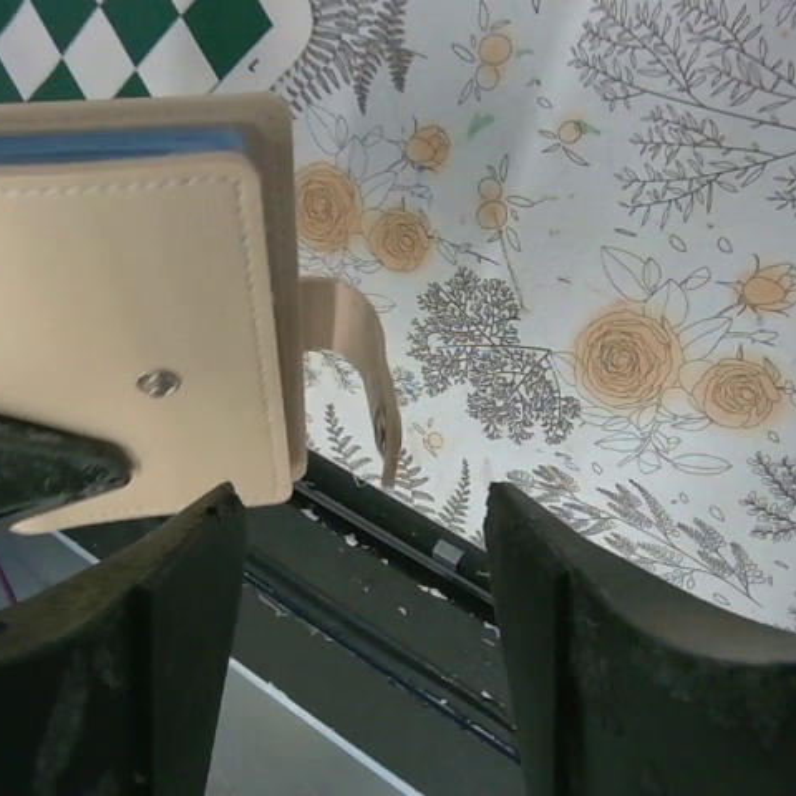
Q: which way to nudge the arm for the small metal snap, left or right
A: Left
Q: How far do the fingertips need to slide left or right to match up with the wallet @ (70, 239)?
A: Left: 5.0 cm
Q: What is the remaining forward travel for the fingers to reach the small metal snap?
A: Around 1.7 cm
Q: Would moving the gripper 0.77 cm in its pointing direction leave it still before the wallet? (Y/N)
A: Y
